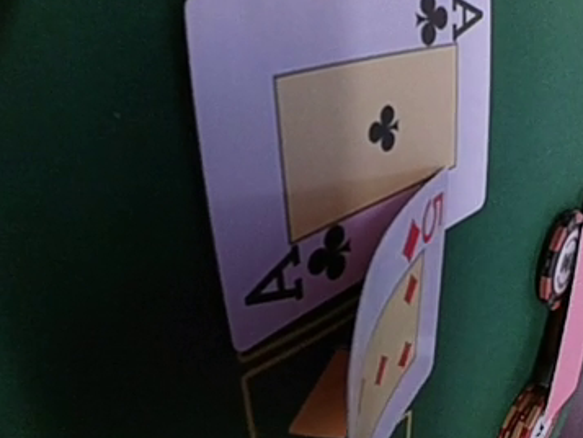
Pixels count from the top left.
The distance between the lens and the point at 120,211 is 0.079 meters.
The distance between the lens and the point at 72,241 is 0.075 meters.
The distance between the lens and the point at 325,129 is 0.102 meters.
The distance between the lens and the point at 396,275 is 0.121 meters.
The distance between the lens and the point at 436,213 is 0.132 meters.
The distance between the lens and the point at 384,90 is 0.110 meters.
